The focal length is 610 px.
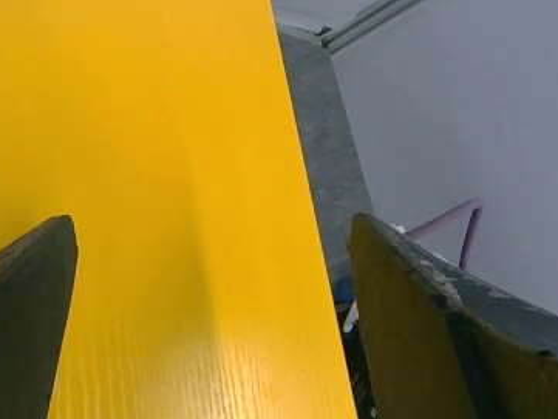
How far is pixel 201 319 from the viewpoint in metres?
0.218

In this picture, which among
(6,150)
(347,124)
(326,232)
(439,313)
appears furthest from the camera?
(347,124)

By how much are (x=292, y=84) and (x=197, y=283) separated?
75.9cm

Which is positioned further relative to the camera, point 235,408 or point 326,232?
point 326,232

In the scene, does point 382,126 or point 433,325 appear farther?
point 382,126

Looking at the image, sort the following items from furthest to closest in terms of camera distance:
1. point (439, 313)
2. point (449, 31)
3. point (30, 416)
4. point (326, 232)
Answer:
point (449, 31) → point (326, 232) → point (30, 416) → point (439, 313)

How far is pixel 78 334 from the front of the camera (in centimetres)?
18.1

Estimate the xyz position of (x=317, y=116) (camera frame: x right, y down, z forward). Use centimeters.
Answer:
(6.0, -14.9, 96.3)

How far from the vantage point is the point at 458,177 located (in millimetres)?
953

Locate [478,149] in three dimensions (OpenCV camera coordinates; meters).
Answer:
(0.297, -0.092, 0.932)

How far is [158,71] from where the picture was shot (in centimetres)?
24.0

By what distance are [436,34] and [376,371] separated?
926 millimetres

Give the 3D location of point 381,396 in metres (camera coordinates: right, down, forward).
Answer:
(0.019, 0.036, 0.124)

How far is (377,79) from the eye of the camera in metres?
1.041

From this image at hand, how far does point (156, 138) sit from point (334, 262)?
2.178 ft

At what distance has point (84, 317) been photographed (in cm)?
18.4

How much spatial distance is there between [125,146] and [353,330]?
0.282 meters

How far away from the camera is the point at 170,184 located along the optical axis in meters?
0.226

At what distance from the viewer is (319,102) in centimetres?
98.2

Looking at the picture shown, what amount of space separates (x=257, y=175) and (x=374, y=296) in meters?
0.146

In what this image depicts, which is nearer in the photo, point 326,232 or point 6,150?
point 6,150

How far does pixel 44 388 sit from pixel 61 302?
1.9 centimetres

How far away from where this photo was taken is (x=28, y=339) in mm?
110
